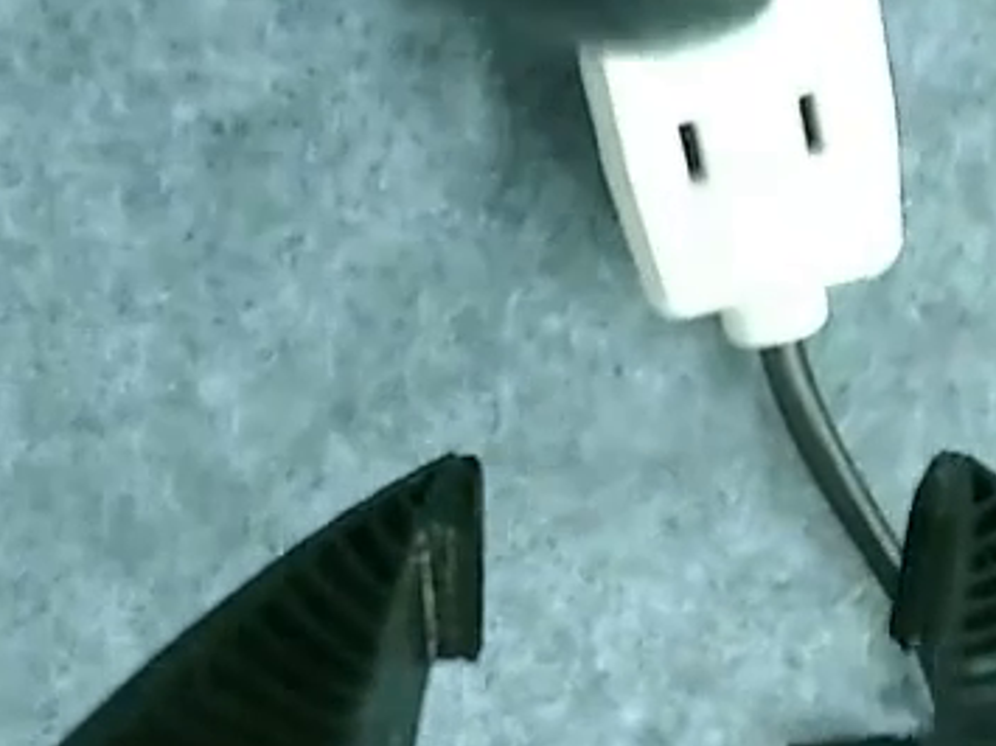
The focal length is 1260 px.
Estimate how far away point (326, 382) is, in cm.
15.1
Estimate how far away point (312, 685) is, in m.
0.091
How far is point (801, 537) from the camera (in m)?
0.163
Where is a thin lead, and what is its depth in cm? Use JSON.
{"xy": [831, 452], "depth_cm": 15.6}
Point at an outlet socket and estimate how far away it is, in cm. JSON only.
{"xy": [736, 71], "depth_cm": 12.2}
